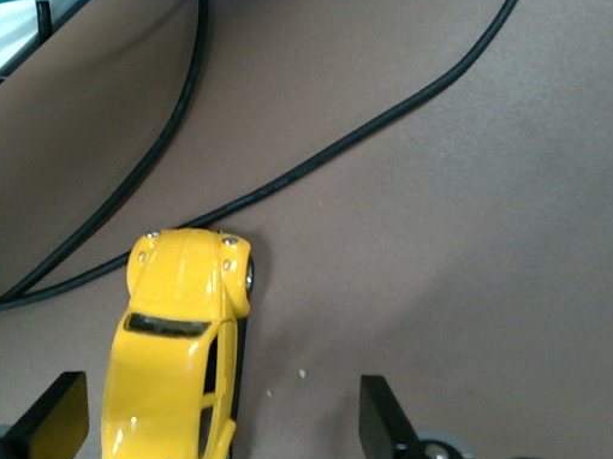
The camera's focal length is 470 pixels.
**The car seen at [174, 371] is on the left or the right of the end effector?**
Left

